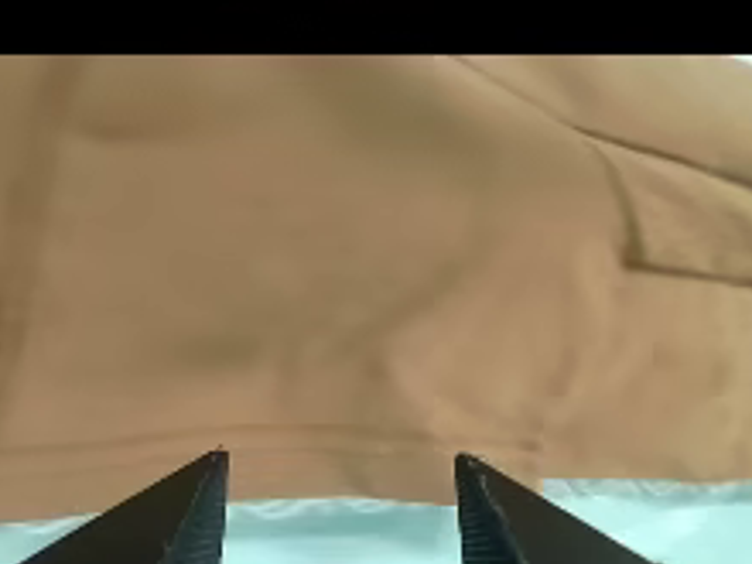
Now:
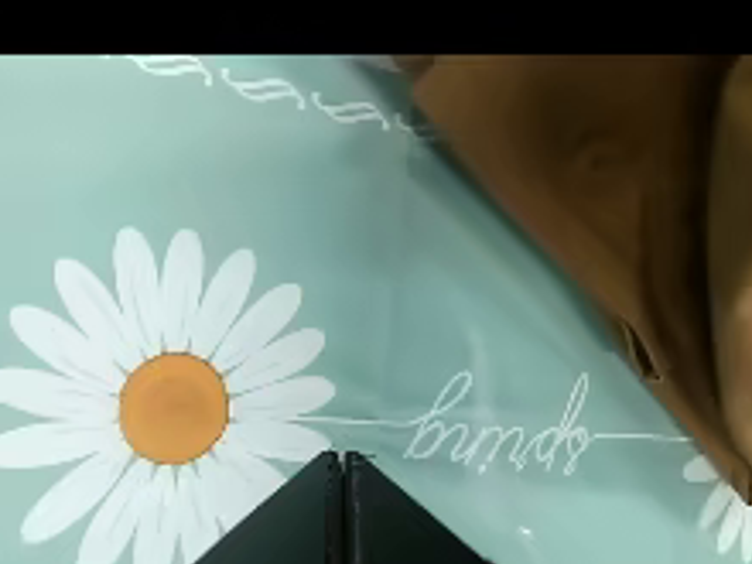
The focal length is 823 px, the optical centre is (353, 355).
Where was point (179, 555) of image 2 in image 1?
out of view
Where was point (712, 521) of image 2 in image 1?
out of view
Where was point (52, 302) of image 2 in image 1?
out of view
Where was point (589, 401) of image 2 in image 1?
out of view
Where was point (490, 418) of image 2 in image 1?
out of view
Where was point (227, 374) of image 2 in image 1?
out of view
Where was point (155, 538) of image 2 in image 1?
out of view
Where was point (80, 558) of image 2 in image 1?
out of view
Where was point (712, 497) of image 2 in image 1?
out of view
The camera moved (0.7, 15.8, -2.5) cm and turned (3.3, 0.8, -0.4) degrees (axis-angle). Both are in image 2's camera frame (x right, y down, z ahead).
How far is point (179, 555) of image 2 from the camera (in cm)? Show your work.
In image 1: out of view, so can't triangulate
Depth by eye ~ 27.7 cm
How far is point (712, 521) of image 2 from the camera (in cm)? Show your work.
In image 1: out of view, so can't triangulate
Depth by eye ~ 40.9 cm
